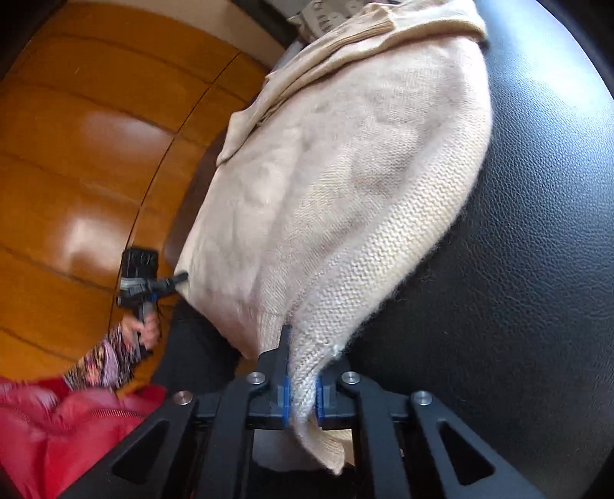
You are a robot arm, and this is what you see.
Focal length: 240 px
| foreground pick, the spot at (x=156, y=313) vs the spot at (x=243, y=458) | The spot at (x=243, y=458) |
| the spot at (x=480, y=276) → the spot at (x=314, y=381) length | 7.9 cm |
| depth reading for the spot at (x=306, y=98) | 22.9 cm |
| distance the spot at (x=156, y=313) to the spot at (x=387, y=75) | 50.6 cm |
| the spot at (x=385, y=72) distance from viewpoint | 13.3 cm |
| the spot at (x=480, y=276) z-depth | 7.7 cm |
